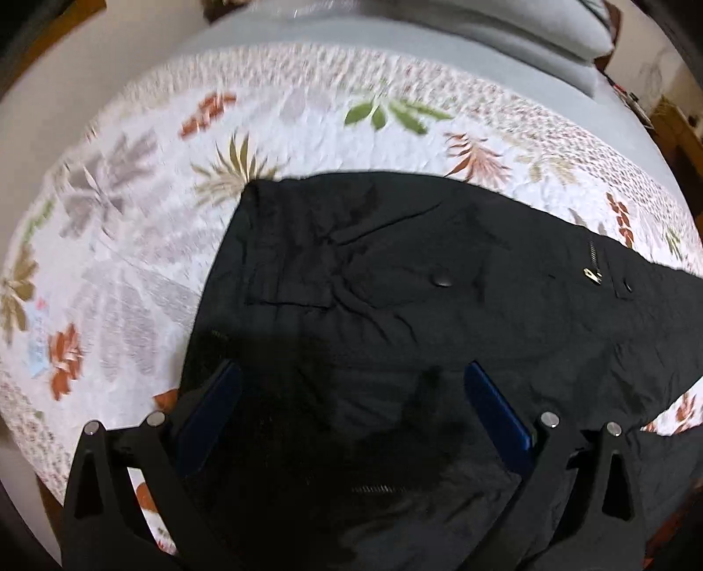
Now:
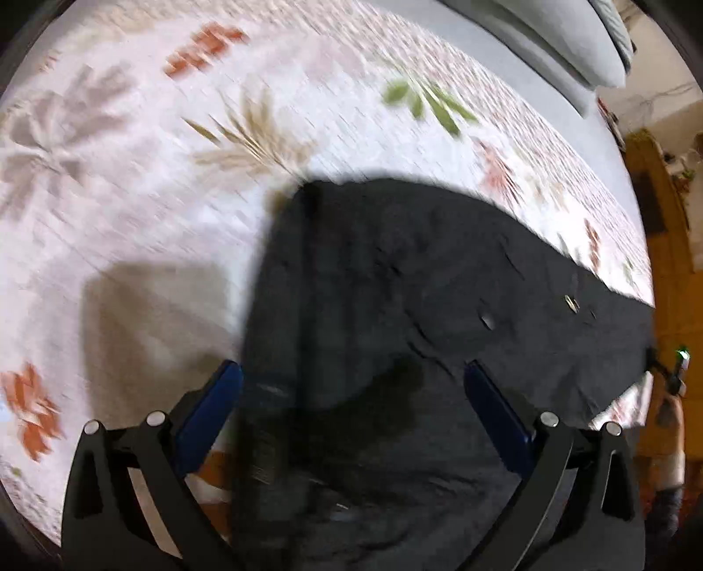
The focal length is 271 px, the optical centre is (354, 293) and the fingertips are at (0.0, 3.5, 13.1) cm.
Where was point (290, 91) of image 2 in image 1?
[267, 132]
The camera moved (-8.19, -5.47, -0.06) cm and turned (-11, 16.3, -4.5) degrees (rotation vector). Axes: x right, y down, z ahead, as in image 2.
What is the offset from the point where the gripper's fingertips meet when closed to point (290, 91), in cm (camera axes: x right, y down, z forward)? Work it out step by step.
Same point in image 1: (267, 132)
Lens distortion: too large to triangulate
Estimated depth ≈ 16.6 cm
Right of the camera ≈ -5.0 cm
Down from the camera ≈ -16.0 cm
Offset = (right, down, depth) − fingertips = (-5.0, -16.0, 16.6) − (0.0, 3.5, 13.1) = (-5.0, -19.5, 3.5) cm
Between the fingers? no
